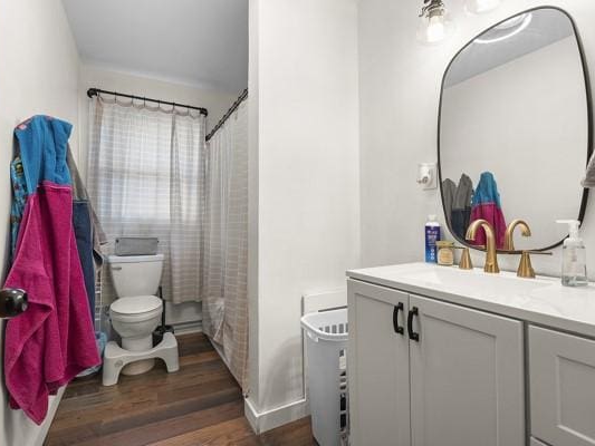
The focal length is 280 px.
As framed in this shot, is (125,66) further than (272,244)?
Yes

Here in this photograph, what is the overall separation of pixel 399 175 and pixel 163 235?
223cm

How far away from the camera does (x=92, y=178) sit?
2378mm

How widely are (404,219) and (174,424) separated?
1655 mm

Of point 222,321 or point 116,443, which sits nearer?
point 116,443

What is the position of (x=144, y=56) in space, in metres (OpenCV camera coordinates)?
(-1.36, -1.48, 2.41)

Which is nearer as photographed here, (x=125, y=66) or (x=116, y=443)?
(x=116, y=443)

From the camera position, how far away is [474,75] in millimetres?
1166

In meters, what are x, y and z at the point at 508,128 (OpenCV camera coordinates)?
(0.79, -0.35, 1.07)

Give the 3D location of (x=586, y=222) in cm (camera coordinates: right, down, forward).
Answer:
(90, 0, 90)

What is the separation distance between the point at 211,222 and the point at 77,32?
1.81m

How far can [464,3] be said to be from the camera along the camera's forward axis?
112 centimetres

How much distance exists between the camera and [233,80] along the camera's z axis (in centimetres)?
283

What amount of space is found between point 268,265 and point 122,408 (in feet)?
4.11

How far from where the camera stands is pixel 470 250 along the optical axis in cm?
120

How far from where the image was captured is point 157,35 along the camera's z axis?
2.14 meters

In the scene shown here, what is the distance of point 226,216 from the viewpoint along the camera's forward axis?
2236mm

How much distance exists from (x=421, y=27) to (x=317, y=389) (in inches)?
66.8

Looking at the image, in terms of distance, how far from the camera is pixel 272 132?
149cm

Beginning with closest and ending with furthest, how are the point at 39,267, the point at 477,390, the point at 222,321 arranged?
the point at 477,390 < the point at 39,267 < the point at 222,321

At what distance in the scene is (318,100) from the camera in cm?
164

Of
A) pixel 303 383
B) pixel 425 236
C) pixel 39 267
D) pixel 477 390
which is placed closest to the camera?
pixel 477 390

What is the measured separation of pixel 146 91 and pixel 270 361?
276 centimetres
